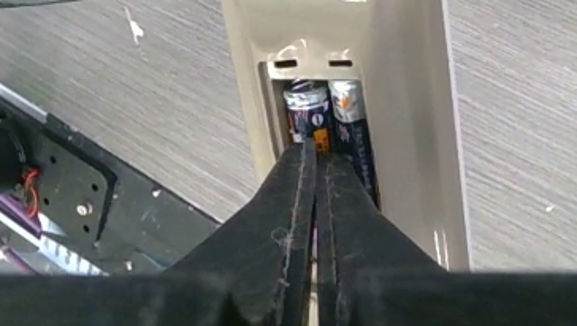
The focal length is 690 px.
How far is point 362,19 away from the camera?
0.128 m

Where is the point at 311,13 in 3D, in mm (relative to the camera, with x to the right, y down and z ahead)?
(5, -29, 132)

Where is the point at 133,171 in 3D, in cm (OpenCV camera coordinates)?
(-10.6, 0.5, 48.7)

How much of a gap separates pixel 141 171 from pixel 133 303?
0.459 meters

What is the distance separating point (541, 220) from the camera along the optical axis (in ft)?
1.171

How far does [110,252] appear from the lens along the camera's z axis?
532mm

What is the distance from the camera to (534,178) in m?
0.349

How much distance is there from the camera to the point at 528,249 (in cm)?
36.7

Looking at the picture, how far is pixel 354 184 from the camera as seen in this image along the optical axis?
0.390ft

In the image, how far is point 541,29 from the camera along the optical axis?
12.41 inches

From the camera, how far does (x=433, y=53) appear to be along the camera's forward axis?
12.8cm

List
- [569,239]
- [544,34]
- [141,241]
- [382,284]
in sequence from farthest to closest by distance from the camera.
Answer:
[141,241] > [569,239] > [544,34] > [382,284]

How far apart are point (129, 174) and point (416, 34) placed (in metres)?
0.390

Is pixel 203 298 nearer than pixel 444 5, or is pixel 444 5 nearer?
pixel 203 298

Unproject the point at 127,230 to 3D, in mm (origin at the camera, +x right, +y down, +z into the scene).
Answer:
(-115, 47, 512)

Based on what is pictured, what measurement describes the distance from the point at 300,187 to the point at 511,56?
0.801 ft

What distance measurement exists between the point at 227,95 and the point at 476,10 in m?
0.164

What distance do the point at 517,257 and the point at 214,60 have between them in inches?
8.18

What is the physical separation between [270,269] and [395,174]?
2.55 inches

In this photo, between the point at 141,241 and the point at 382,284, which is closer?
the point at 382,284

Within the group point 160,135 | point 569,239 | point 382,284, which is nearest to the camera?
point 382,284

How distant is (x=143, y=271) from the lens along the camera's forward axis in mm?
522

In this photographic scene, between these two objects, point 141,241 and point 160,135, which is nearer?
point 160,135
